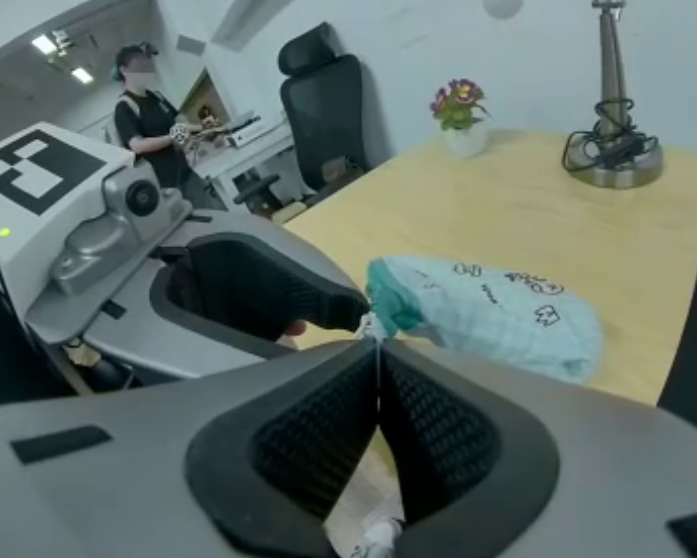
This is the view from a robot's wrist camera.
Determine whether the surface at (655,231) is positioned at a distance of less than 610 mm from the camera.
yes
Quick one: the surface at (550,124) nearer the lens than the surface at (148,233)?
no
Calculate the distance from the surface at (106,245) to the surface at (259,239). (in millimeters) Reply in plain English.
Roughly 75 mm in a straight line.
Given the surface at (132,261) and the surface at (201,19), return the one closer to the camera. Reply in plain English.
Closer: the surface at (132,261)
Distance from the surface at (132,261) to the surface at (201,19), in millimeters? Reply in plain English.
Looks like 2630 mm.
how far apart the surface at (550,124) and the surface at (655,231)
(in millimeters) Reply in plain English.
The distance is about 526 mm.
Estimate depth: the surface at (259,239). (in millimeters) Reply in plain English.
Depth: 162 mm.
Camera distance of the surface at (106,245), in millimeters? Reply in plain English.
That's 121 mm.
